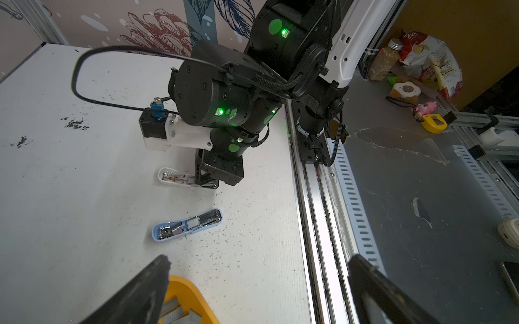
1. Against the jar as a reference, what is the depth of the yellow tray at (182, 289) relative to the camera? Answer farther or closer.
closer
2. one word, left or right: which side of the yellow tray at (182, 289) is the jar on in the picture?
right
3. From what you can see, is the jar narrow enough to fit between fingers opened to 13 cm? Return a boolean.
true
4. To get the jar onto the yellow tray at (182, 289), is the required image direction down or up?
down
